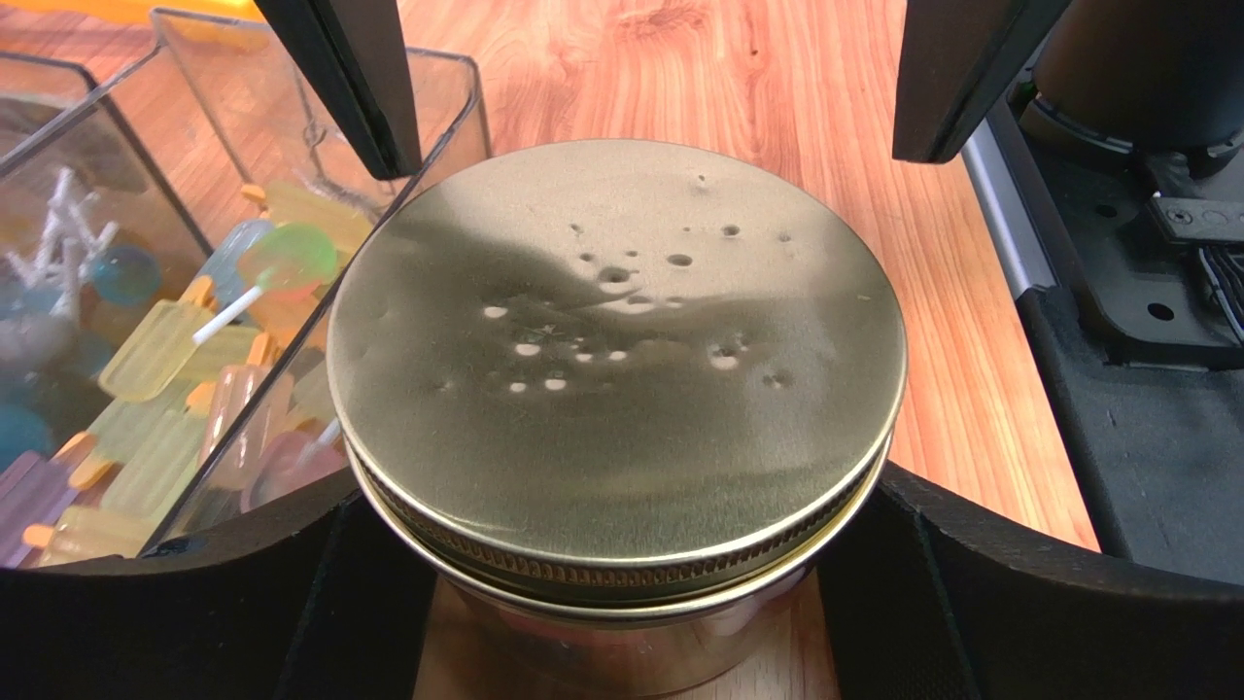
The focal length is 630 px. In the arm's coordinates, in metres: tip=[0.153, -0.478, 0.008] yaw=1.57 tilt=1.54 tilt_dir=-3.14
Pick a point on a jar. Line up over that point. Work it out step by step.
Jar: at (619, 351)
Going straight down, the gripper lands at: (627, 436)
Offset right in the image ≈ 0.002 m
Offset up in the image ≈ -0.024 m (measured parallel to the ground, though from here the point appears above the landing spot)
Image right, in the arm's axes = (cos(yaw), sin(yaw)) = (cos(1.57), sin(1.57)) = (0.001, 1.000)
Image up, in the arm's axes = (-sin(yaw), cos(yaw)) = (-1.000, 0.001)
Move = offset right × image right + offset up × image up = 0.002 × (0.001, 1.000) + (-0.024) × (-1.000, 0.001) = (0.024, 0.002) m
Goal = tip + move = (0.153, -0.478) + (0.024, 0.002) = (0.177, -0.476) m
Distance to move = √(0.024² + 0.002²) = 0.024 m
Lined up to begin with (within 0.02 m)? 0.024 ≥ 0.02, so no
